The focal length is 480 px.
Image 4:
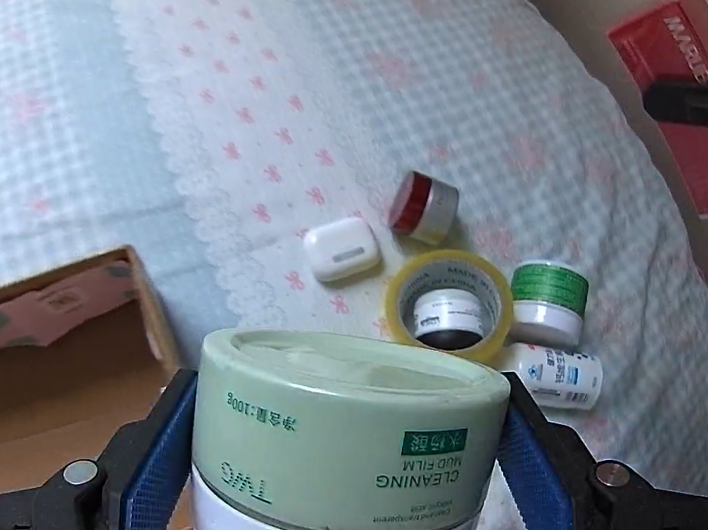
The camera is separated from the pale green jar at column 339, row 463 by 0.071 m.
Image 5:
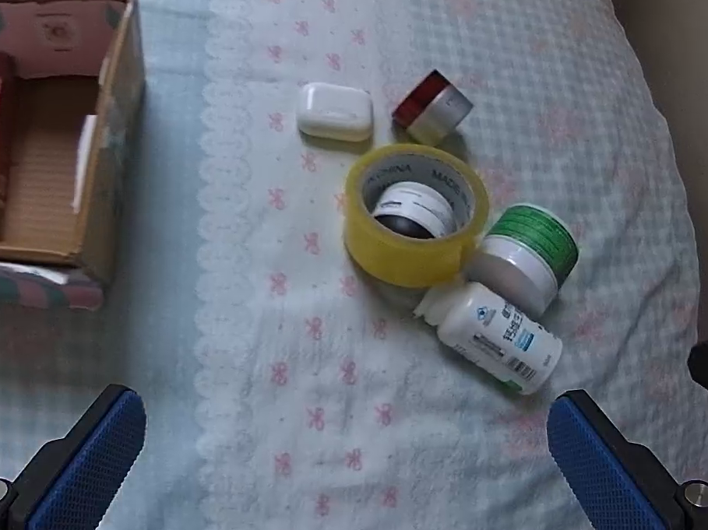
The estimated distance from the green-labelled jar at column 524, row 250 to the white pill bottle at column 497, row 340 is 0.064 m.
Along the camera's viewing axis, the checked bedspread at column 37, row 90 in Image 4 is 0.368 m out.
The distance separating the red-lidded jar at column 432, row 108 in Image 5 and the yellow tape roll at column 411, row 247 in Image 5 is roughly 0.114 m.
